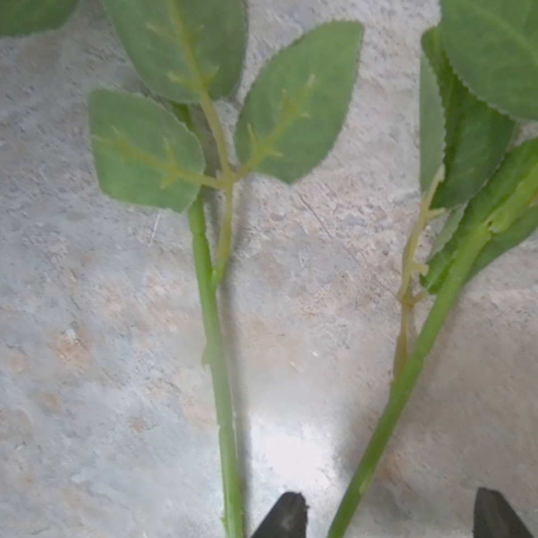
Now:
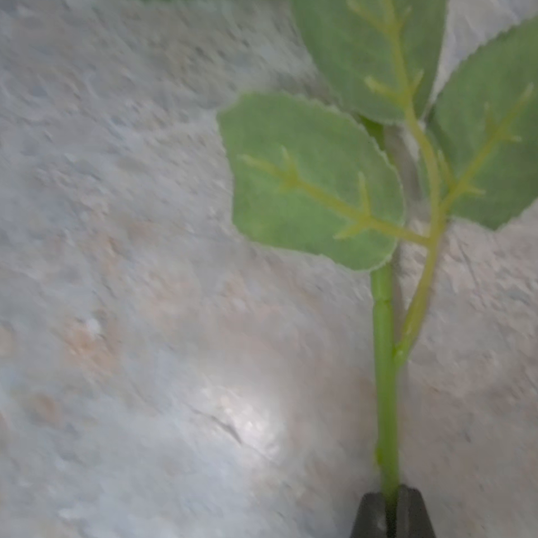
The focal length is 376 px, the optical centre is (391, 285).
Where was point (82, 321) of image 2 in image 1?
[64, 332]
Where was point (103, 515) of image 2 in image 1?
[100, 475]
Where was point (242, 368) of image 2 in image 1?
[170, 336]
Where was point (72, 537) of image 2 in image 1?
[83, 496]
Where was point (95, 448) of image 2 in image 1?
[87, 423]
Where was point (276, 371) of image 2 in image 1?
[194, 332]
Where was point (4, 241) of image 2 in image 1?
[10, 292]
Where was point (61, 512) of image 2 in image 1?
[73, 478]
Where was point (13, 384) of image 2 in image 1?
[29, 389]
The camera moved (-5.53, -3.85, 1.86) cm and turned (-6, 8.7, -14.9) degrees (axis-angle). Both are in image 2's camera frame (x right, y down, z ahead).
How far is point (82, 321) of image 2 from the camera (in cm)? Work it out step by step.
Match in image 1: (64, 332)
Lens distortion: small
Without the rotation = (64, 332) rotated by (6, -8.7, 14.9) degrees = (-50, 189)
Shift in x = -50 − 82 = -132 px
Pixels from centre = -50 − 391 = -441 px
Depth = (focal length × move right − pixels from centre × move ahead) ÷ shift = (376 × (-5.53) − (-441) × 1.86) ÷ (-132) = (-2079.28 − (-820.26)) ÷ (-132) = -1259.02 ÷ (-132) = 9.5 cm
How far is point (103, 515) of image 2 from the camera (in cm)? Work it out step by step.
Match in image 1: (100, 475)
Lens distortion: small, but non-square pixels can throw off triangulation
Estimated depth ≈ 9.9 cm
